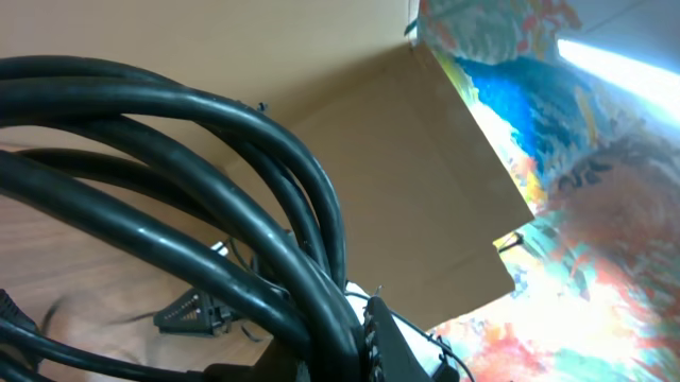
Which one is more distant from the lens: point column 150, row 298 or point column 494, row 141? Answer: point column 494, row 141
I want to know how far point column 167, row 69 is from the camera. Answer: around 58.1 cm
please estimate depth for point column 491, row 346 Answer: around 245.2 cm
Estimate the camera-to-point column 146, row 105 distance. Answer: around 7.4 cm
